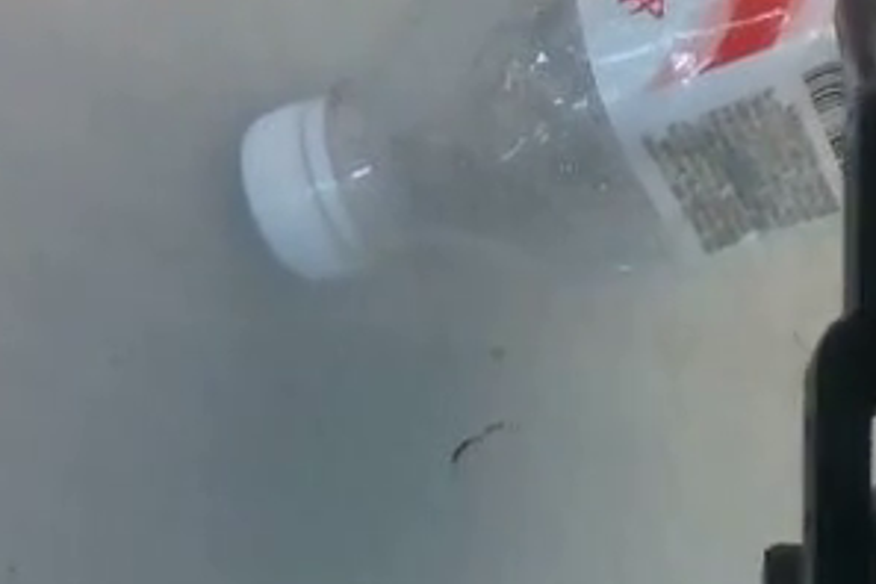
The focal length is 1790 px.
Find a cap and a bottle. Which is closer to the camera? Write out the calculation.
Cap: pixel (293, 193), depth: about 31.7 cm
Bottle: pixel (603, 98), depth: about 28.5 cm
Compare the depths: 28.5 < 31.7
Answer: bottle
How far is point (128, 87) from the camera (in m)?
0.35
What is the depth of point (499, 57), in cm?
29.4
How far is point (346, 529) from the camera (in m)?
0.42
